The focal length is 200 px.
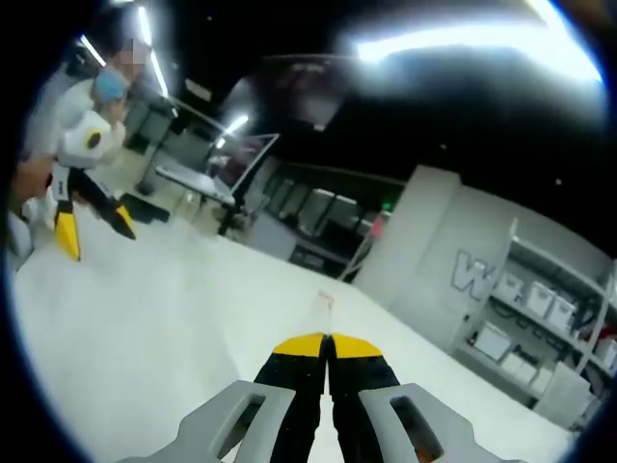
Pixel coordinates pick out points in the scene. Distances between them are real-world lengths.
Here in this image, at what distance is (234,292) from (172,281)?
14.6 cm

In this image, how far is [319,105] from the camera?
21.93 inches

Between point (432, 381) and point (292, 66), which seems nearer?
point (432, 381)

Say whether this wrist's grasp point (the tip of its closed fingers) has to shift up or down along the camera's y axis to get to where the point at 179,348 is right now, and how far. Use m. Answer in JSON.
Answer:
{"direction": "down", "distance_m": 0.080}

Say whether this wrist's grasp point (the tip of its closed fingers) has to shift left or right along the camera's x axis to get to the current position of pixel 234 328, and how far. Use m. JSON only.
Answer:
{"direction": "left", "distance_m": 0.153}

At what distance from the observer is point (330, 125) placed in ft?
1.794

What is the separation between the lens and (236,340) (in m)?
0.261

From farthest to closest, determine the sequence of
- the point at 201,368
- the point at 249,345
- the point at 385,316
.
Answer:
the point at 385,316 → the point at 249,345 → the point at 201,368

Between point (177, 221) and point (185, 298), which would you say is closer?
point (185, 298)

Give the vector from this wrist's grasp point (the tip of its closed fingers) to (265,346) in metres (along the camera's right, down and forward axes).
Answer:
(-0.102, 0.121, 0.158)

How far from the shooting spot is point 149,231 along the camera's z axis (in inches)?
14.18

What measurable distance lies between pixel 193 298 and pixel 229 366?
14.6 cm

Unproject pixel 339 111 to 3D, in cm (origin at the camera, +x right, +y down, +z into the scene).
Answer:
(5.7, -39.2, 53.8)

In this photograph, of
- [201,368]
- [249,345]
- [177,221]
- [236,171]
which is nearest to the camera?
[201,368]

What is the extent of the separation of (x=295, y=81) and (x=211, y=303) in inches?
30.75

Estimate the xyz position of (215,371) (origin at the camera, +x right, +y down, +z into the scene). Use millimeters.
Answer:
(-127, 160, 178)

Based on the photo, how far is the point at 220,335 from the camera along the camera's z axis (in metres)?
0.249

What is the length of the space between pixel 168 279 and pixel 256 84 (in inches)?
33.67

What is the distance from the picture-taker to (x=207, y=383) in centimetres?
15.5

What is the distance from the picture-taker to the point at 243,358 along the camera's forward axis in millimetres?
232

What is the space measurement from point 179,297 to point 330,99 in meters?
0.668

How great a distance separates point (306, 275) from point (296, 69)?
88.2 centimetres

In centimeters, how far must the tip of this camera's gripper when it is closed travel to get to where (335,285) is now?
89.0

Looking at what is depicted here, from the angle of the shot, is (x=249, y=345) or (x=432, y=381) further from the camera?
(x=432, y=381)

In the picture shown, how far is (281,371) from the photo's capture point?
7.1 cm

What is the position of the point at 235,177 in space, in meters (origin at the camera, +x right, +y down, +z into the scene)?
(-0.287, -0.201, 0.614)

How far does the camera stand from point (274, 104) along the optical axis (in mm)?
630
